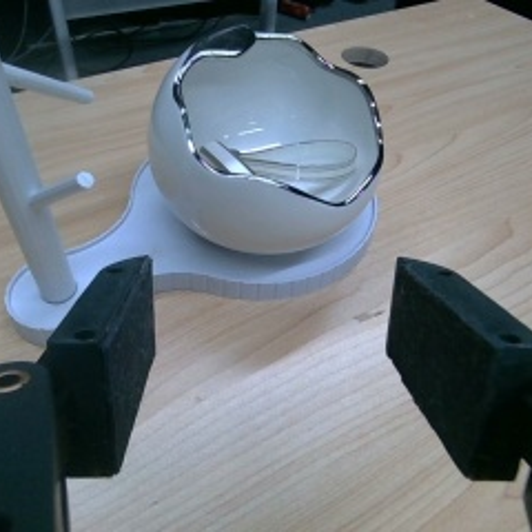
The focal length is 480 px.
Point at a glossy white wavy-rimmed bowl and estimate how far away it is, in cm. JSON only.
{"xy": [253, 94], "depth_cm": 30.3}
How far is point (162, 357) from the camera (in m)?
0.261
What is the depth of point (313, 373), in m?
0.256
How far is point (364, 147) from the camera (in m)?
0.284
